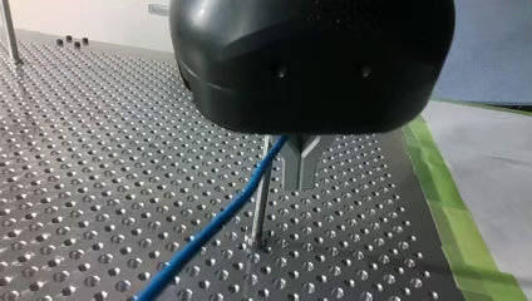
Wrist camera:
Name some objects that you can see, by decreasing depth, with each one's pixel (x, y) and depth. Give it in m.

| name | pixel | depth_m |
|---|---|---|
| green tape | [474, 270] | 0.300 |
| metal post | [261, 202] | 0.275 |

